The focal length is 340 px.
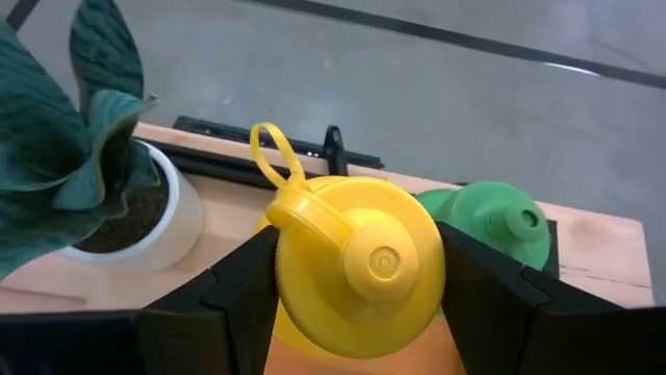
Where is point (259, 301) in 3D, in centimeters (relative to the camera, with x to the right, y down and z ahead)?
(-1.6, 2.6, 7.7)

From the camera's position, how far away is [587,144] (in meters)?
1.397

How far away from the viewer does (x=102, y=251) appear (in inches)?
9.13

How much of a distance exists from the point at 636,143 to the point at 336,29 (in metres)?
1.368

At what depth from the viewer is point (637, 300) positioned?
324 mm

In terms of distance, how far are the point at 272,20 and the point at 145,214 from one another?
1.450 metres

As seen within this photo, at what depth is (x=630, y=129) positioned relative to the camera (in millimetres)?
1441

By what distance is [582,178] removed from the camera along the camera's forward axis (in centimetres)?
133.9

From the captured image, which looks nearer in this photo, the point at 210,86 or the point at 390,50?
the point at 210,86

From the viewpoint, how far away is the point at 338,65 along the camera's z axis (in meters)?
1.425

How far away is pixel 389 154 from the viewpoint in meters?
1.298

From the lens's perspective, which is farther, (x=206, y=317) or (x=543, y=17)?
(x=543, y=17)

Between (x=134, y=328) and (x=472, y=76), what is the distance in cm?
163.4

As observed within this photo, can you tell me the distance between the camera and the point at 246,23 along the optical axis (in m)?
1.465

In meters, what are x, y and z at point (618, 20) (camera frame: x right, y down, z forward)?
(1.416, -0.813, 1.658)

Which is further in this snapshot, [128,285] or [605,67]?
[605,67]

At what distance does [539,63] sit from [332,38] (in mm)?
943

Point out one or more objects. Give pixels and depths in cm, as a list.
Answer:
- yellow squeeze bottle [359, 265]: 7.8 cm
- shoulder [303, 314]: 8.5 cm
- green bottle [502, 221]: 14.6 cm
